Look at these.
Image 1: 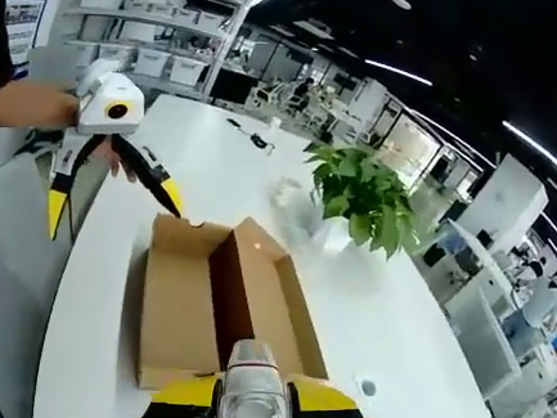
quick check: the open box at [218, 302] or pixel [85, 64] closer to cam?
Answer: The open box at [218, 302]
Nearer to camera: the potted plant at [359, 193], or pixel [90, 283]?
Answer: Pixel [90, 283]
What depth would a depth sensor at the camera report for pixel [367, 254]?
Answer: 923 millimeters
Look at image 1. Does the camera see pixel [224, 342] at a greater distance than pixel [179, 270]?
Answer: No
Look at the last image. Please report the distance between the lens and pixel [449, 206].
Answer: 4830 millimeters
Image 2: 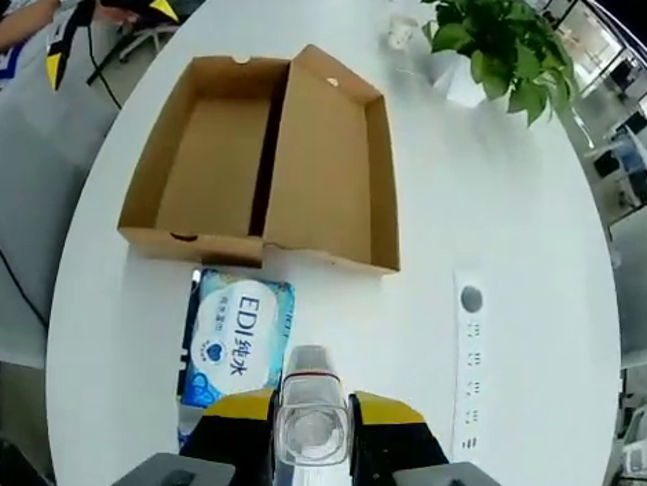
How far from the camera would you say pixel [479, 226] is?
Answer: 429 millimeters
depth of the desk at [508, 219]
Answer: 452 millimeters
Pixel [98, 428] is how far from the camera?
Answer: 221 millimeters
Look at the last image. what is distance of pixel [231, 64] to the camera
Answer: 359 millimeters
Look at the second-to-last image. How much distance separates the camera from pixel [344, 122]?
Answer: 6014 millimeters
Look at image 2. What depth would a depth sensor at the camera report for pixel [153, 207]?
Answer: 318 millimeters
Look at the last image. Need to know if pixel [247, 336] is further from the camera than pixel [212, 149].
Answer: No
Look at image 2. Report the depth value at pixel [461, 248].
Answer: 406 millimeters
